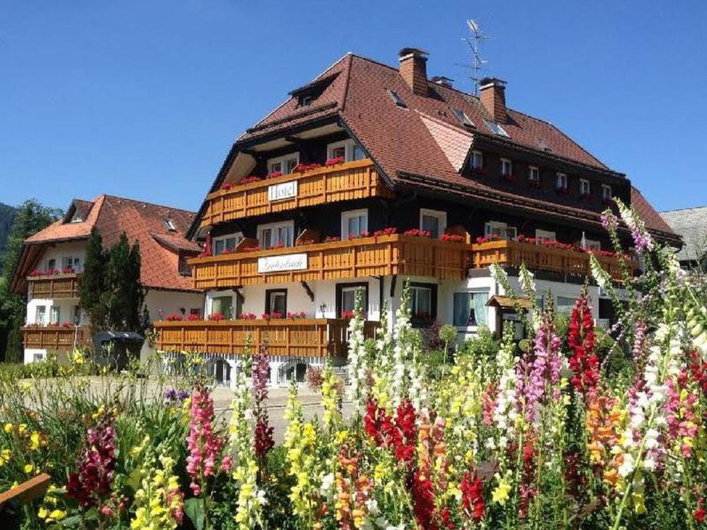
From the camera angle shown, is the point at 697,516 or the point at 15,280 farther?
the point at 15,280

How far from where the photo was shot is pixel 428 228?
28016mm

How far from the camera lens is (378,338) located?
593 centimetres

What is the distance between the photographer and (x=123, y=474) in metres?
6.06

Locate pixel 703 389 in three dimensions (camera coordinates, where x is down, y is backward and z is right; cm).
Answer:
(65, -435, 183)

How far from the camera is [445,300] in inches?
1078

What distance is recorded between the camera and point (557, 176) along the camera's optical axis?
3384 centimetres

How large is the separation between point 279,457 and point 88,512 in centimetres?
215

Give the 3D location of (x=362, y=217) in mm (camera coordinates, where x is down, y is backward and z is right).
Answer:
(-1615, -28031, 287)

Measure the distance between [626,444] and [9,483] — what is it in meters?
5.24

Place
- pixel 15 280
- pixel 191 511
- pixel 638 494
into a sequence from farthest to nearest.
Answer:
pixel 15 280, pixel 191 511, pixel 638 494

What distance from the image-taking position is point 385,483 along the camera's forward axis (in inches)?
171

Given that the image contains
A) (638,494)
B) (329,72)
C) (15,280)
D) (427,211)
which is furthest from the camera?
(15,280)

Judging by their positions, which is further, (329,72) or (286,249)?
(329,72)

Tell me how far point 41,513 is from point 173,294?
119 feet

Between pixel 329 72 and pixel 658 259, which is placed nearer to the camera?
pixel 658 259

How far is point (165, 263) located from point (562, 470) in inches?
1520

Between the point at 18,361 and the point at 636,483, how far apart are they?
42.8 metres

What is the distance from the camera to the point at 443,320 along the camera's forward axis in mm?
27156

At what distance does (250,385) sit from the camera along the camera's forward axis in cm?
520

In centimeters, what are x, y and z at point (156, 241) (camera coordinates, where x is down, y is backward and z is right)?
(-121, -4225, -999)

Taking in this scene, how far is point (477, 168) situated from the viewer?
30.2 meters

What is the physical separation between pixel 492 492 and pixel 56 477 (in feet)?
12.0
